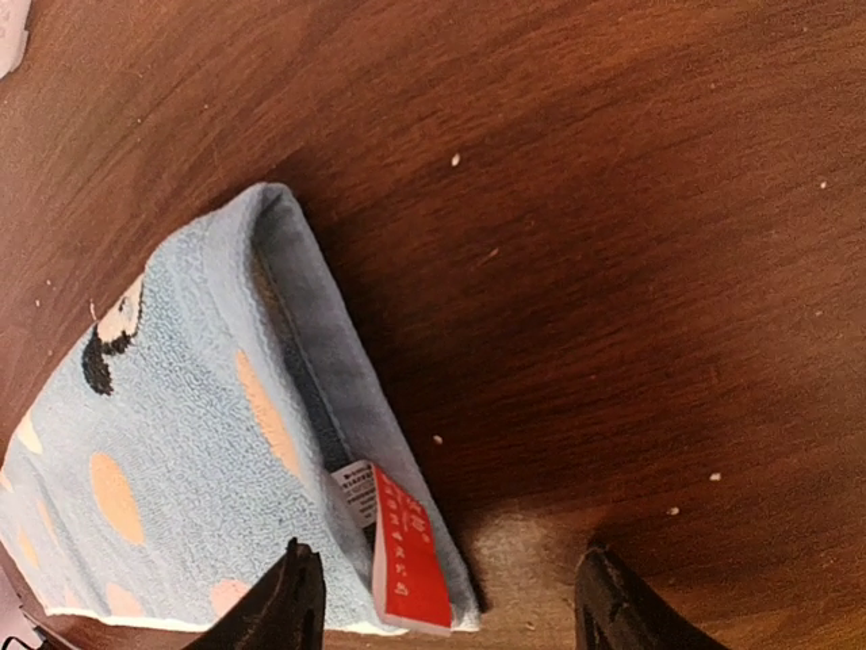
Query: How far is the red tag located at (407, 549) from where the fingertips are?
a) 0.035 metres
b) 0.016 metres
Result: b)
